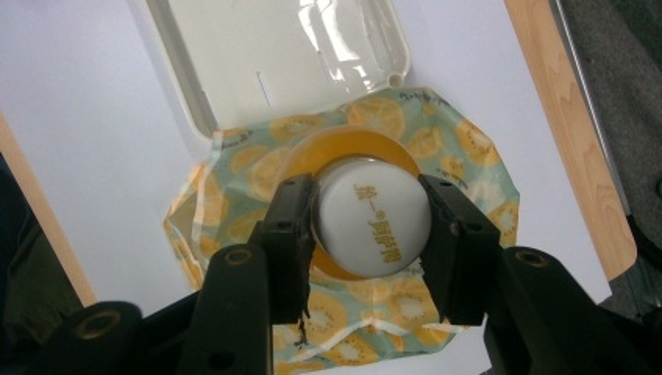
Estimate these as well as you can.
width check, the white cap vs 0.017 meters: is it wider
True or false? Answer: True.
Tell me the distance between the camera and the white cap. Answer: 0.091 meters.
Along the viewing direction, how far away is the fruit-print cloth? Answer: 0.274 meters.
